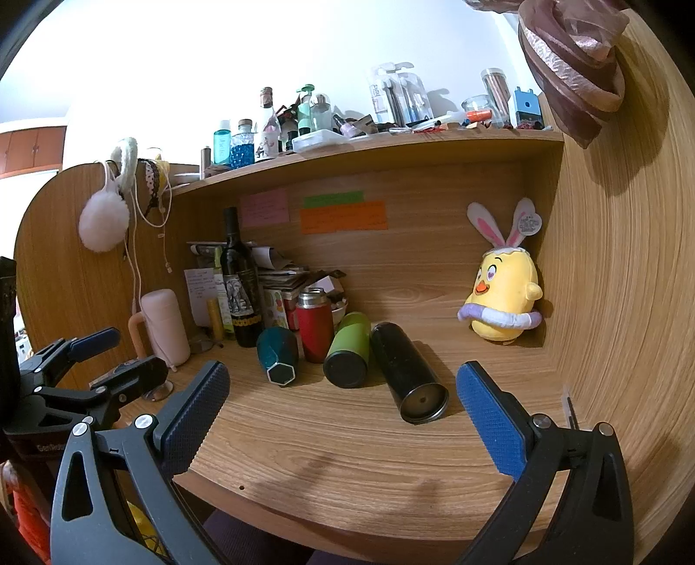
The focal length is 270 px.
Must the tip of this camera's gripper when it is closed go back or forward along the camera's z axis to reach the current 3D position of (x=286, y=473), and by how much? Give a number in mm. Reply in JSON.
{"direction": "forward", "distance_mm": 105}

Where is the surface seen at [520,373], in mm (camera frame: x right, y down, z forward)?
(285, 134, 344)

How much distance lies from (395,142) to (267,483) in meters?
0.447

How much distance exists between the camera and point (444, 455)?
23.5 centimetres

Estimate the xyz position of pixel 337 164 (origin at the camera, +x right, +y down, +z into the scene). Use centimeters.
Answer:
(-0.8, -21.8, 43.7)

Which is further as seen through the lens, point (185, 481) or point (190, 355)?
point (190, 355)

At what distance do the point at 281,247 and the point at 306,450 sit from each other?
0.516 meters

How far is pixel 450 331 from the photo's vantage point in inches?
20.65

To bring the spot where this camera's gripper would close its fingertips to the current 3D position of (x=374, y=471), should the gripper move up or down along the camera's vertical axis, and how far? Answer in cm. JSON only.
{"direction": "down", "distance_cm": 15.3}

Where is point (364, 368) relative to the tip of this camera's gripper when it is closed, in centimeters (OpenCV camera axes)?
(3.1, 7.8, 24.5)

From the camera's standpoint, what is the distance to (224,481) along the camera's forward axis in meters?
0.214

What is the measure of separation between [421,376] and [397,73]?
0.582 metres

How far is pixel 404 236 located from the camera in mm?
576

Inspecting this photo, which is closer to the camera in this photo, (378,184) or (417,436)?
(417,436)

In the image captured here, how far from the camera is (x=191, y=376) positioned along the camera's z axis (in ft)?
1.422

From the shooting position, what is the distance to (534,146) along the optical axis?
0.289m

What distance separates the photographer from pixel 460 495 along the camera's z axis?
0.179 m

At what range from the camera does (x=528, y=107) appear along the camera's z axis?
283mm

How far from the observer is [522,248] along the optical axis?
0.412 metres

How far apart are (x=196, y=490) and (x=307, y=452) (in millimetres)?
140

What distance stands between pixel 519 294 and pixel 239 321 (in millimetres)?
536

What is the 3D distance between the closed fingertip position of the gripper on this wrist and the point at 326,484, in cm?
18.4

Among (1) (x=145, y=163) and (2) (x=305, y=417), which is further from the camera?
(1) (x=145, y=163)

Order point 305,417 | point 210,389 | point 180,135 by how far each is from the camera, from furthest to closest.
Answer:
point 180,135 > point 305,417 > point 210,389

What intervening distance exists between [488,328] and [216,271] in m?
0.565

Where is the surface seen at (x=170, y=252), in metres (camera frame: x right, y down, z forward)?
(-0.404, -0.085, 0.535)

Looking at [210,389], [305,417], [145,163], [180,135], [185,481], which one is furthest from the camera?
[180,135]
